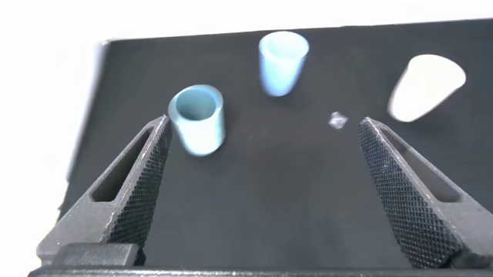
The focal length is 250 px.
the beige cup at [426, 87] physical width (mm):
82
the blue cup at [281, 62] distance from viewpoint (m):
0.412
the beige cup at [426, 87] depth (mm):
393
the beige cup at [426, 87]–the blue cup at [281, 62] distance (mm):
234
